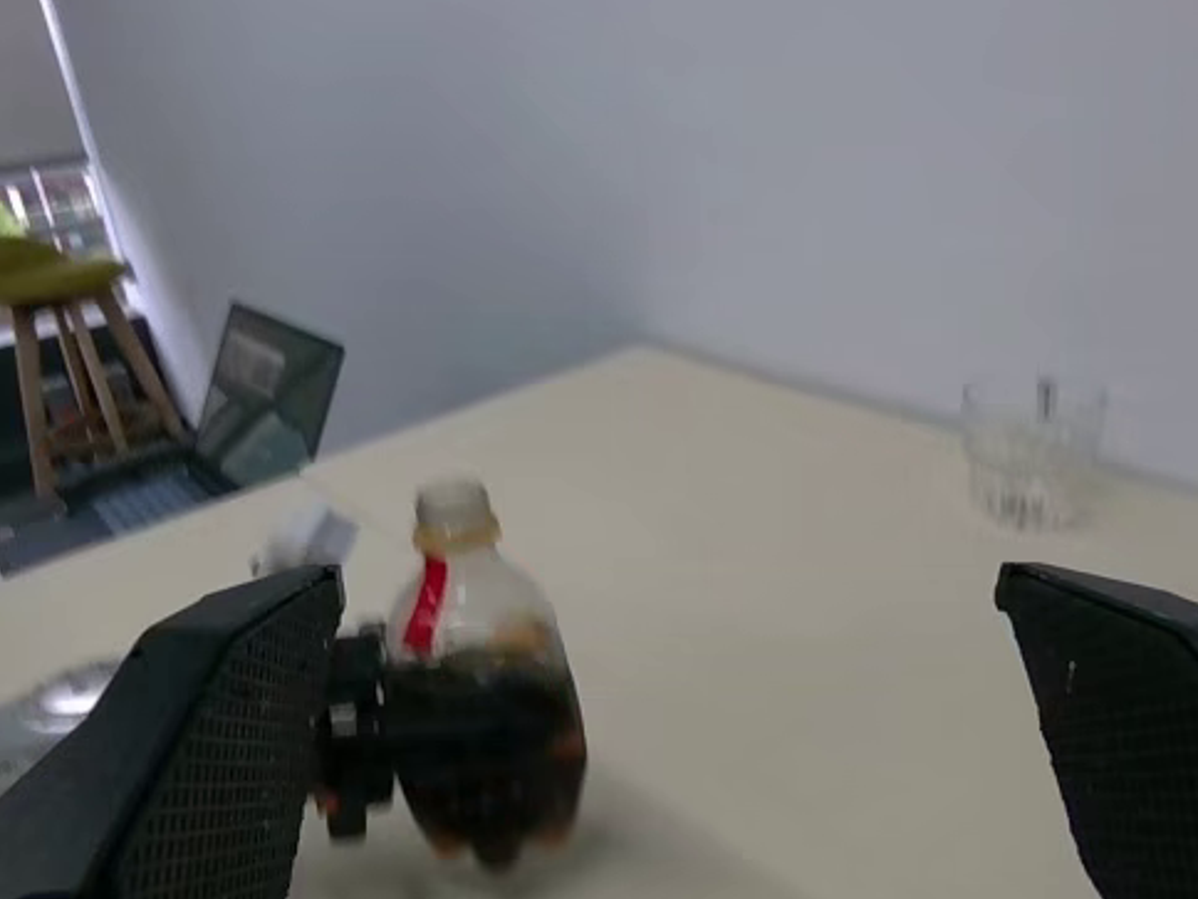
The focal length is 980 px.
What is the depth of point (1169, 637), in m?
0.075
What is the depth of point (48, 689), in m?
0.346
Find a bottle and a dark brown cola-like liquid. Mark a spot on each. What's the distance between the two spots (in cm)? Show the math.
Bottle: at (476, 652), depth ≈ 32.9 cm
Dark brown cola-like liquid: at (493, 768), depth ≈ 33.3 cm
Offset in the image plane ≈ 4.1 cm
Depth offset = 33.3 − 32.9 = 0.4 cm
Total distance = √(offset in the image plane² + depth offset²) = √(4.1² + 0.4²) = 4.1 cm
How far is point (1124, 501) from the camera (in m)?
0.621
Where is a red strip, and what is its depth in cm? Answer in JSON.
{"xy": [431, 590], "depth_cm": 32.7}
